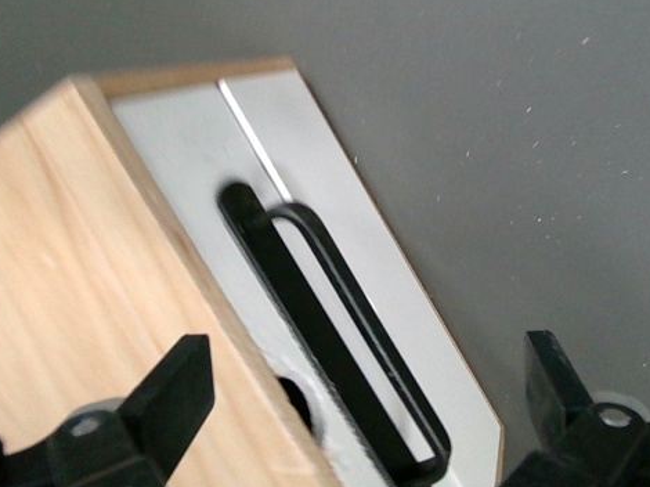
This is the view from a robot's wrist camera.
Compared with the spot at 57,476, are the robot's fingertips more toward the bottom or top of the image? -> top
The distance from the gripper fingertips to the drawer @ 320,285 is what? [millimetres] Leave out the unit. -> 127
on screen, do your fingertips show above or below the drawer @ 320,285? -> below
